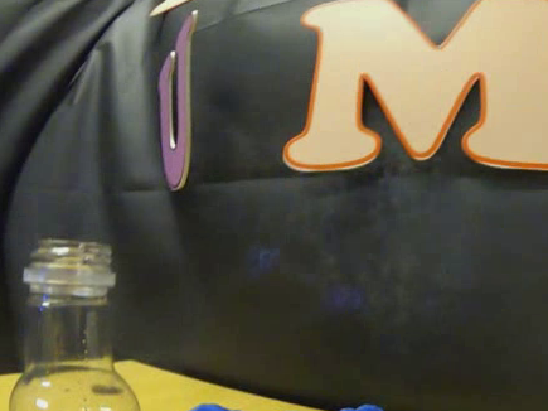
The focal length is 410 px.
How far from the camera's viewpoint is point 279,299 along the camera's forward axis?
537mm

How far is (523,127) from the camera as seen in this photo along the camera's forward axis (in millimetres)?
392

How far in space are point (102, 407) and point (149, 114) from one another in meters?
0.75

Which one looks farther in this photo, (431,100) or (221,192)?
(221,192)

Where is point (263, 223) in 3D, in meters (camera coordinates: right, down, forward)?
(-0.014, 0.028, 0.562)

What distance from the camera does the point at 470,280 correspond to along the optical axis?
15.56 inches

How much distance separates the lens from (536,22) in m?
0.41

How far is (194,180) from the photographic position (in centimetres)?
65.2

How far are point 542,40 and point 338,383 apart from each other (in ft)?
1.93

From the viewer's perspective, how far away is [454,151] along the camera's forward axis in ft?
1.42

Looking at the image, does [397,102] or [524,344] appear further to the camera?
[397,102]

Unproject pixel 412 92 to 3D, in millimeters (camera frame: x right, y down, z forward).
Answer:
(158, -168, 470)

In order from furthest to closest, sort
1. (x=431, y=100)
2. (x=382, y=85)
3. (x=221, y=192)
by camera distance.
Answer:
(x=221, y=192), (x=382, y=85), (x=431, y=100)

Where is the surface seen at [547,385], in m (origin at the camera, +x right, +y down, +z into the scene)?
(0.296, 0.215, 0.321)

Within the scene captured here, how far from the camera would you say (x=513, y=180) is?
1.275 feet

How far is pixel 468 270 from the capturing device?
39.9cm

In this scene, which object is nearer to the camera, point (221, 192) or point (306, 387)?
point (306, 387)

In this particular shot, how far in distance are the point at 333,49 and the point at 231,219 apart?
1.034 feet

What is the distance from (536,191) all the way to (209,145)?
1.567ft

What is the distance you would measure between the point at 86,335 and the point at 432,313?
0.38 meters

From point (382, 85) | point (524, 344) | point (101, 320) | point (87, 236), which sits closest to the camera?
point (101, 320)

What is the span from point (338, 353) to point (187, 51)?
0.53m

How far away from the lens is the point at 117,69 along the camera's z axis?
0.94 m
